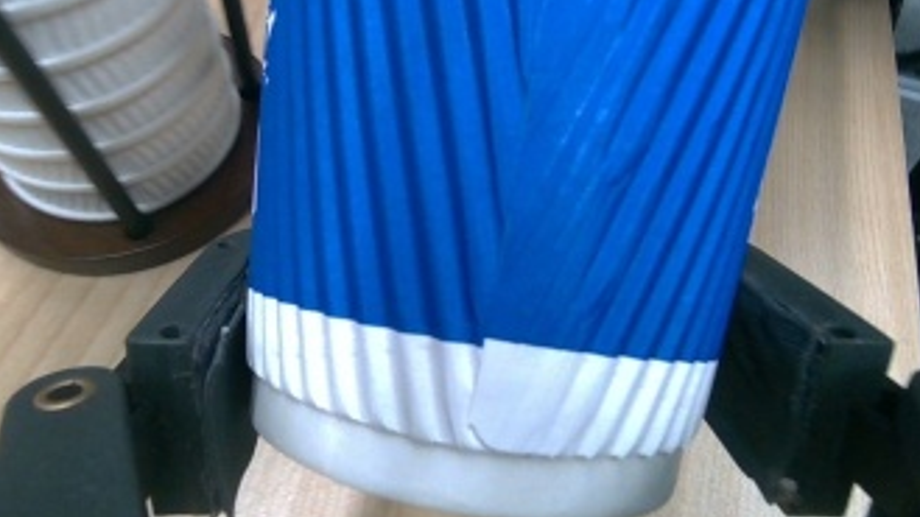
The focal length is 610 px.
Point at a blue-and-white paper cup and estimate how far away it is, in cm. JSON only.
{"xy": [532, 46], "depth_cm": 5.1}
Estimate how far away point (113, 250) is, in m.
0.183
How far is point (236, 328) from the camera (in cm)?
7.7
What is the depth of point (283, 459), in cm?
16.3
